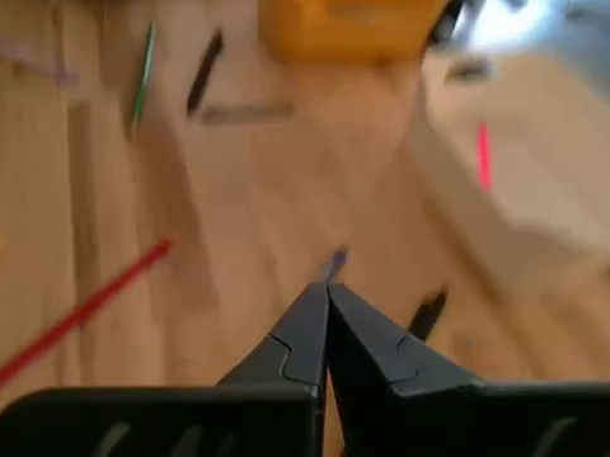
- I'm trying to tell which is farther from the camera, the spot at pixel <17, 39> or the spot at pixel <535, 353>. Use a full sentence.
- Depth comparison of the spot at pixel <17, 39> and the spot at pixel <535, 353>: the farther is the spot at pixel <17, 39>.
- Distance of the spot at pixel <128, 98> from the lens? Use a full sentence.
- The distance between the lens and the spot at pixel <128, 98> is 37.1 cm.
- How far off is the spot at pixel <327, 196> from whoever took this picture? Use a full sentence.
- The camera sees the spot at pixel <327, 196> at a depth of 33.6 cm.
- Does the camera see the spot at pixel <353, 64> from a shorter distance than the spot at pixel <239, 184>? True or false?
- False
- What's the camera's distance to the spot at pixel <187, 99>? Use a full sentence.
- The spot at pixel <187, 99> lies at roughly 38.1 cm from the camera.
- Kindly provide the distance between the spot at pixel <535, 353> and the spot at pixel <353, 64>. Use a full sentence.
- From the spot at pixel <535, 353> to the spot at pixel <353, 64> it is 33.3 cm.
